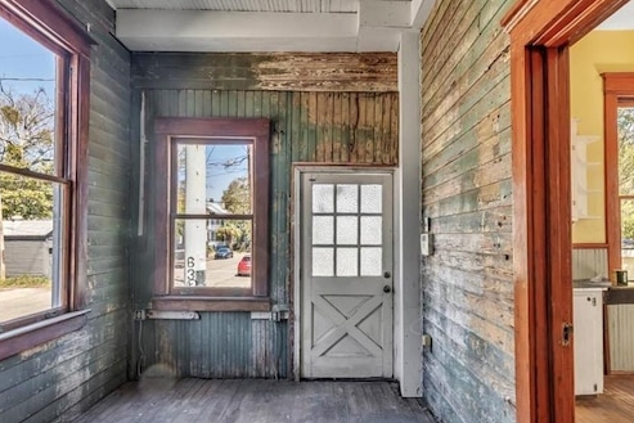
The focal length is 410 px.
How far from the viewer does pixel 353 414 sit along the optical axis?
3.00m

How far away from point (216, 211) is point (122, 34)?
175 centimetres

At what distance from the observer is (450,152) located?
109 inches

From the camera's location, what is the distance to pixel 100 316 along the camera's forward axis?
3334mm

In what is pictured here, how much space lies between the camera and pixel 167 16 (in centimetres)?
368

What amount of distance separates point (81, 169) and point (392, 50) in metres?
2.89

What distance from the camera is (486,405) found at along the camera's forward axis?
6.92ft

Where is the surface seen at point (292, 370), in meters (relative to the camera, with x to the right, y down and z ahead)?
(-0.23, 1.51, 3.78)

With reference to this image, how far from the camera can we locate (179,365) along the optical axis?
12.5ft

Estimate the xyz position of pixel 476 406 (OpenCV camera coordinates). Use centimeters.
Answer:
(90, 111, 225)

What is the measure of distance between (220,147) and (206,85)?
60 centimetres

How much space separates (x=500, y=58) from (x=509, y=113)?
319mm

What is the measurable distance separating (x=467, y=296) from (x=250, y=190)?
2276 millimetres

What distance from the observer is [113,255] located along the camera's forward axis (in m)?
3.57

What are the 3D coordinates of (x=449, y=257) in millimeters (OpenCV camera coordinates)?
(907, 320, 2776)

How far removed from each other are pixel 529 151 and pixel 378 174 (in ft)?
7.39

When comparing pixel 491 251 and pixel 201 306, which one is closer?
pixel 491 251

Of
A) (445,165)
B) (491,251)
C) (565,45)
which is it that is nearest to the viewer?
(565,45)

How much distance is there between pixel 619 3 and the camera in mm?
1475

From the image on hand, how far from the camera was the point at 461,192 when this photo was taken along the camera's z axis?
8.42 ft

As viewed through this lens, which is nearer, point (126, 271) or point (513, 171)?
point (513, 171)

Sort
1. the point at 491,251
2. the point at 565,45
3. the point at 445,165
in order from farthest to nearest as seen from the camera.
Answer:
1. the point at 445,165
2. the point at 491,251
3. the point at 565,45

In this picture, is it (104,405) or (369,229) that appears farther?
(369,229)
